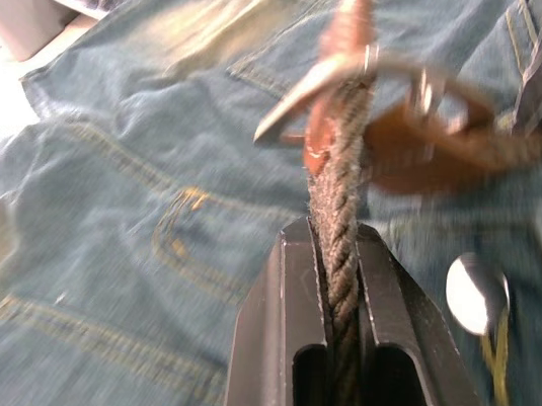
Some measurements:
**Question:** The braided belt at pixel (341, 167) and the point at (66, 11): how much farther off is the second one?
A: 0.195 m
B: 0.719 m
C: 0.375 m
**Answer:** C

**Question:** Is the point at (107, 49) or is the silver buckle at pixel (372, 76) the farther one from the camera?
A: the point at (107, 49)
B: the silver buckle at pixel (372, 76)
**Answer:** A

**Question:** For this photo, is the point at (158, 89) or the point at (176, 318) closer to the camera?
A: the point at (176, 318)
B: the point at (158, 89)
**Answer:** A

**Question:** Distance of the point at (329, 302) from the lens?
A: 0.067 m
B: 0.043 m
C: 0.103 m
D: 0.028 m
**Answer:** A

**Question:** Compute the norm of the vector from the braided belt at pixel (341, 167) to the silver buckle at pixel (372, 76).
**Answer:** 0.018 m.

**Question:** Say how far the point at (107, 49) is from the point at (329, 302).
A: 0.655 m
B: 1.254 m
C: 0.343 m
**Answer:** C

**Question:** Range to the point at (311, 29)?
A: 0.254 m
B: 0.128 m
C: 0.064 m
**Answer:** A

**Question:** How far away from the viewer does the point at (453, 36) sit?
A: 0.092 m
B: 0.196 m
C: 0.043 m
**Answer:** B

